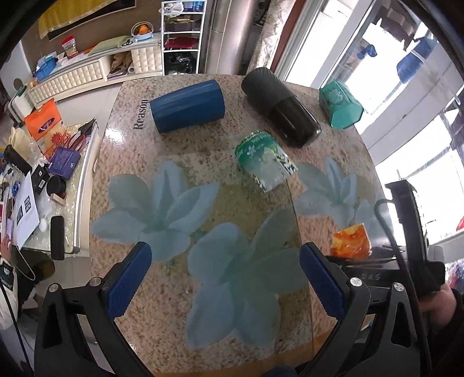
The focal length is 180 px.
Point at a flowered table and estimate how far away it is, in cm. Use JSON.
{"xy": [162, 203], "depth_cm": 24.2}
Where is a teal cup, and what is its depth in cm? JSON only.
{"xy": [341, 104], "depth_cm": 31.3}
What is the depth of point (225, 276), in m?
0.22
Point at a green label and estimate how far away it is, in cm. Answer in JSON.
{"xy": [265, 161], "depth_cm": 22.8}
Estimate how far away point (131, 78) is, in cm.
126.5
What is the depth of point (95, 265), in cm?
18.8
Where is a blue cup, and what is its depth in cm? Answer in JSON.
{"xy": [188, 105], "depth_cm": 24.8}
